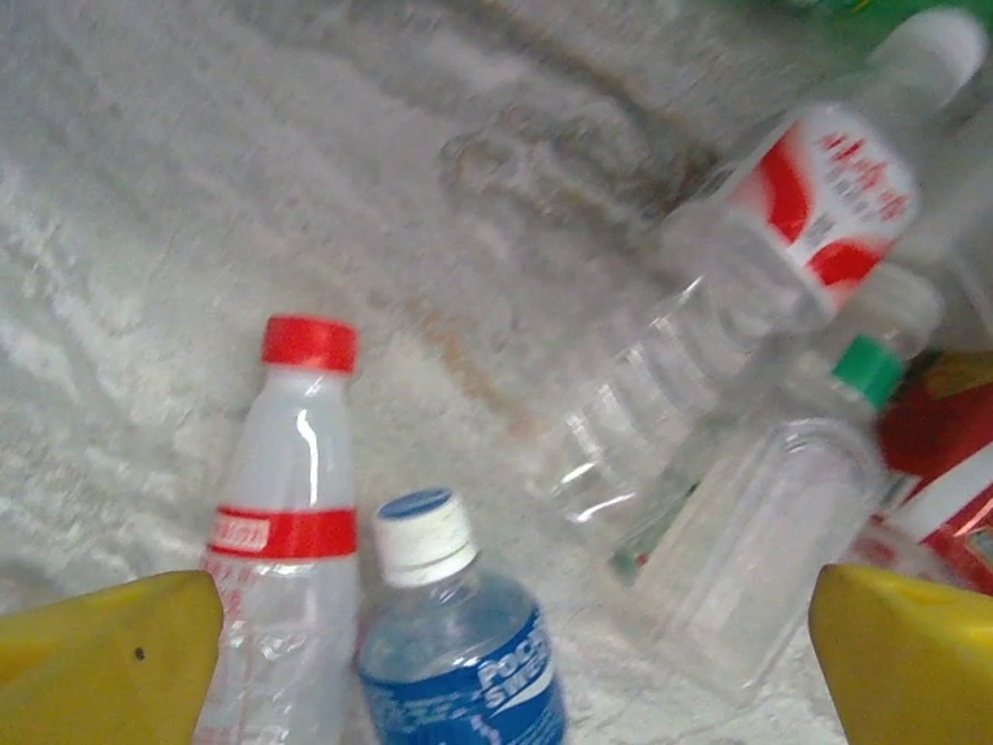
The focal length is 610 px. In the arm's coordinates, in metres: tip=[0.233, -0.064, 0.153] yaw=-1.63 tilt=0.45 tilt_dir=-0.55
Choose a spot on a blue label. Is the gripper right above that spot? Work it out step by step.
Blue label: at (501, 699)
Where the gripper would land: (429, 448)
Offset right in the image ~ 0.015 m
Offset up in the image ~ -0.065 m
Image right, in the arm's axes = (cos(yaw), sin(yaw)) = (cos(-1.63), sin(-1.63)) = (-0.059, -0.998)
Image up, in the arm's axes = (-sin(yaw), cos(yaw)) = (0.998, -0.059)
Move = offset right * image right + offset up * image up = 0.015 * (-0.059, -0.998) + (-0.065) * (0.998, -0.059) = (-0.066, -0.011) m
Goal = tip + move = (0.233, -0.064) + (-0.066, -0.011) = (0.167, -0.075) m
Length of the move = sqrt((-0.066)**2 + (-0.011)**2) = 0.067 m
Lined up (within 0.02 m)? 0.067 >= 0.02, so no
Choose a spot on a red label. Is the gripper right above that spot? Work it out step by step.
Red label: at (250, 534)
Where the gripper would land: (429, 448)
Offset right in the image ~ -0.057 m
Offset up in the image ~ -0.015 m
Image right, in the arm's axes = (cos(yaw), sin(yaw)) = (cos(-1.63), sin(-1.63)) = (-0.059, -0.998)
Image up, in the arm's axes = (-sin(yaw), cos(yaw)) = (0.998, -0.059)
Move = offset right * image right + offset up * image up = -0.057 * (-0.059, -0.998) + (-0.015) * (0.998, -0.059) = (-0.012, 0.058) m
Goal = tip + move = (0.233, -0.064) + (-0.012, 0.058) = (0.221, -0.006) m
Length of the move = sqrt((-0.012)**2 + 0.058**2) = 0.059 m
Lined up (within 0.02 m)? 0.059 >= 0.02, so no
